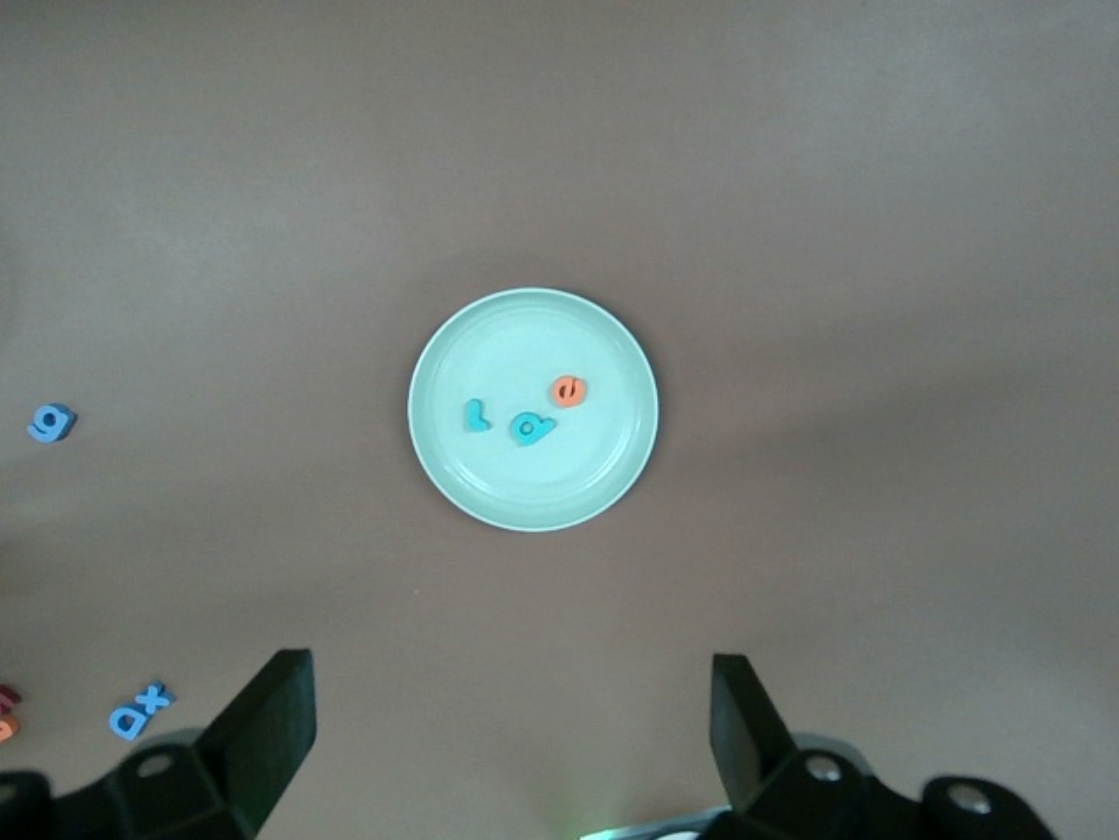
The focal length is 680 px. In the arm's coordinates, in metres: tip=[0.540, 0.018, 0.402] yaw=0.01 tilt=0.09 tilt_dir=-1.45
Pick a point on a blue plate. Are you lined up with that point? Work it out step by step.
Blue plate: pixel (534, 389)
Going straight down, the gripper lands at: (540, 393)
Offset right in the picture ≈ -0.005 m
Offset up in the picture ≈ 0.003 m
Picture right, in the arm's axes = (cos(yaw), sin(yaw)) = (cos(0.01), sin(0.01)) = (1.000, 0.010)
Picture up, in the arm's axes = (-sin(yaw), cos(yaw)) = (-0.010, 1.000)
Move = offset right × picture right + offset up × picture up = -0.005 × (1.000, 0.010) + 0.003 × (-0.010, 1.000) = (-0.005, 0.003) m
Goal = tip + move = (0.540, 0.018) + (-0.005, 0.003) = (0.535, 0.021) m
Length of the move = √((-0.005)² + 0.003²) = 0.006 m
Lined up (within 0.02 m)? 0.006 < 0.02, so yes
